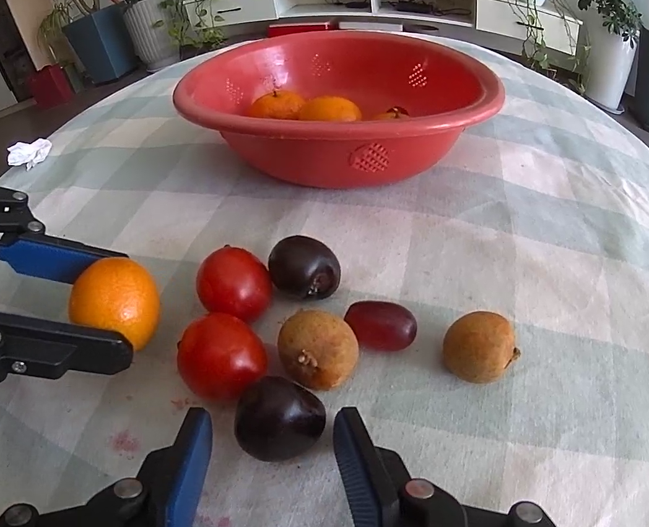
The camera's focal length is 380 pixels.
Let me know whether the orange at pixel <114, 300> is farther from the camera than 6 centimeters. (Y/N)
Y.
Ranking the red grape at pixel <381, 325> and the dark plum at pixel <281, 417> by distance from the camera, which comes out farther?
The red grape.
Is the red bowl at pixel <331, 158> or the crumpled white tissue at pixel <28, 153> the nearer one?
The red bowl.
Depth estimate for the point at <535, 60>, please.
142.0 centimeters.
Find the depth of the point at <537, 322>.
14.5 centimeters.
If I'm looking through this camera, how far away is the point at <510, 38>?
167.4 centimeters.
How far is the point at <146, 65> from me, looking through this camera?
193.5 centimeters.
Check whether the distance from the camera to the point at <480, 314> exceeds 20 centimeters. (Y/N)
N.
